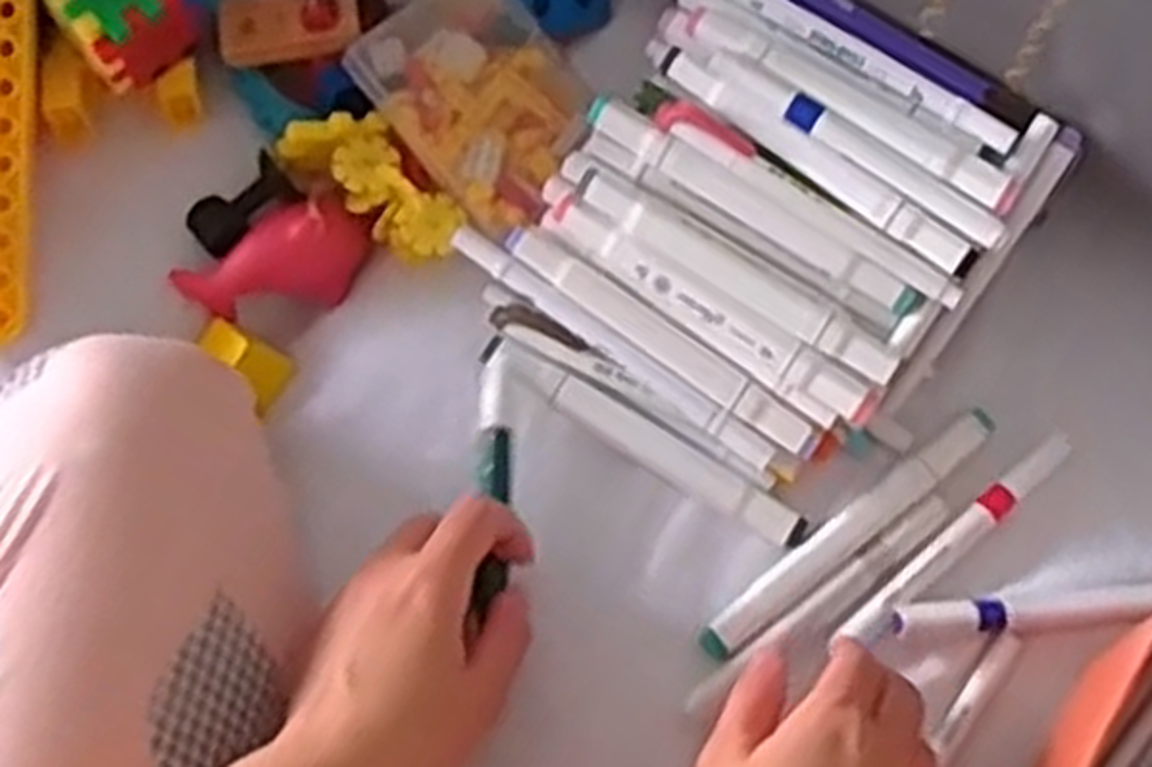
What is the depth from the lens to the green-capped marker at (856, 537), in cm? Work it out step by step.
Edges: (703, 651), (988, 416)
True size across the view ≈ 15.0 cm
Apparent size = √((988 - 703)² + (651 - 416)²) = 369 px
Focal length ≈ 1470 px
Distance from the camera = focal length × true size / apparent size = 1470 × 15.0 / 369 = 59.8 cm
